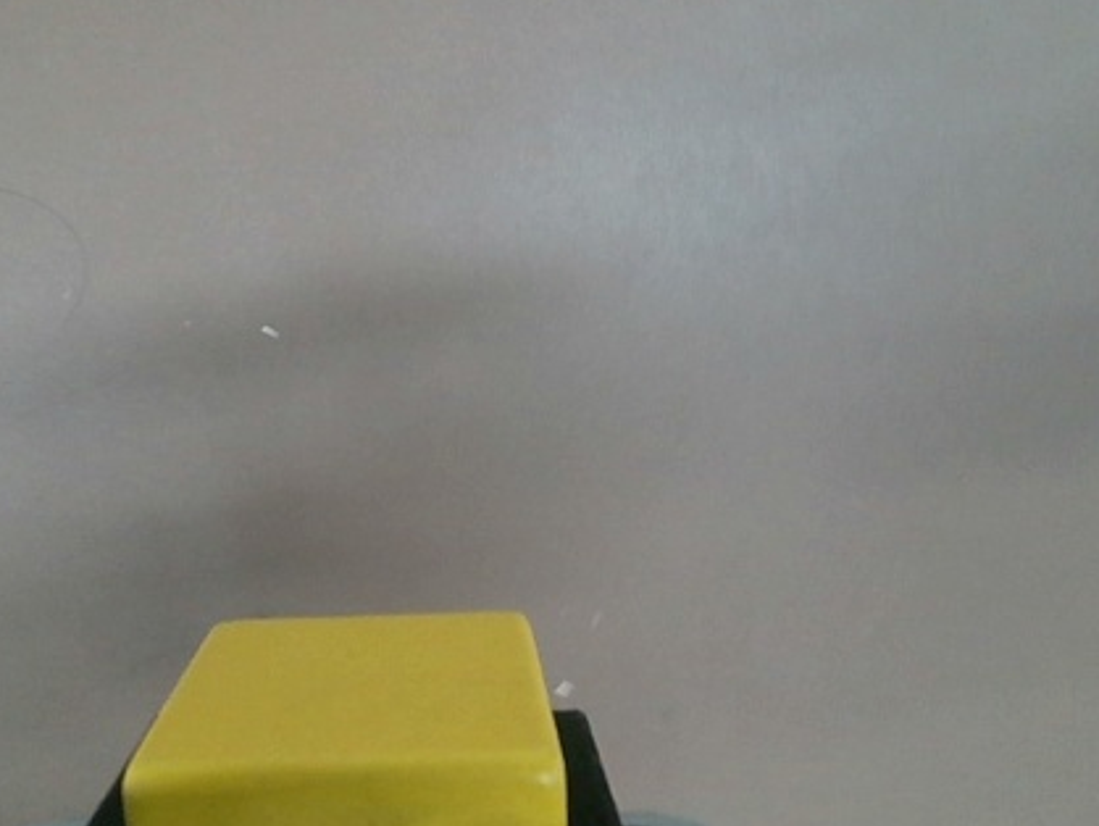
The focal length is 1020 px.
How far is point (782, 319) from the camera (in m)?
0.36
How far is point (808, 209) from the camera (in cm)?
35.6
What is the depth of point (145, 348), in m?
0.38
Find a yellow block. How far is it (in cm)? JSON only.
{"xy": [345, 779], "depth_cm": 11.9}
